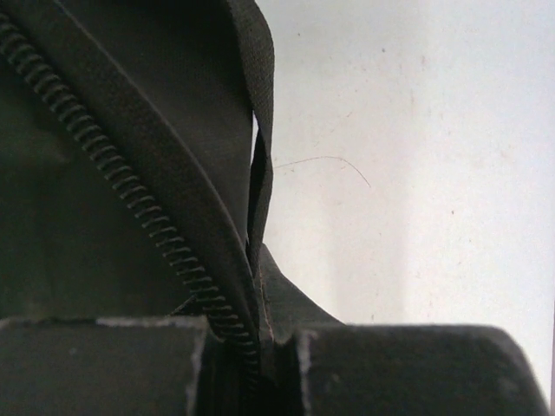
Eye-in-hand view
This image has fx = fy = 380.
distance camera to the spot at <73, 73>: 6.2 cm
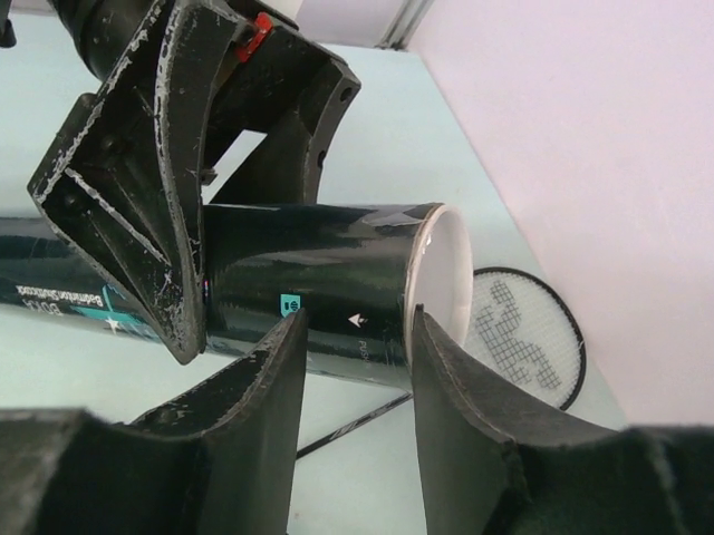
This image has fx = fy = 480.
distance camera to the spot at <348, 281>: 14.6 cm
